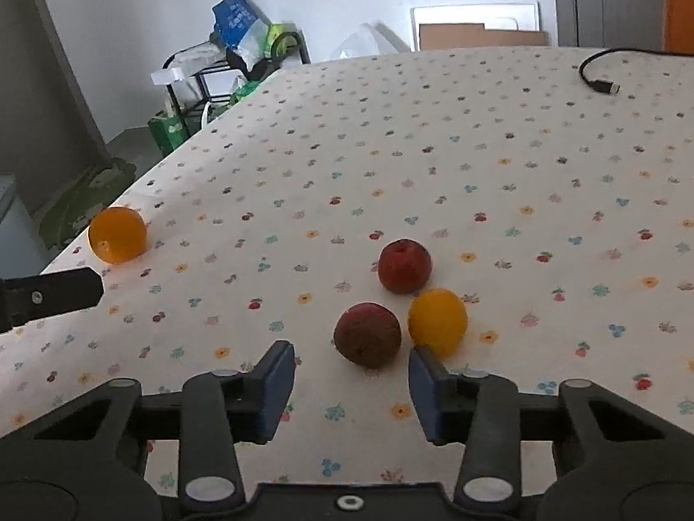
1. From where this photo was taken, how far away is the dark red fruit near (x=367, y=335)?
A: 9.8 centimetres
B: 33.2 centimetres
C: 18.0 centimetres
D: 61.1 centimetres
C
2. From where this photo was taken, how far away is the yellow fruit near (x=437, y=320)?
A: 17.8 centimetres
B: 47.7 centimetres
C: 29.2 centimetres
A
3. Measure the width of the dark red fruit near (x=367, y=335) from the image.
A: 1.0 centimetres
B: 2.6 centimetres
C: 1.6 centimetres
B
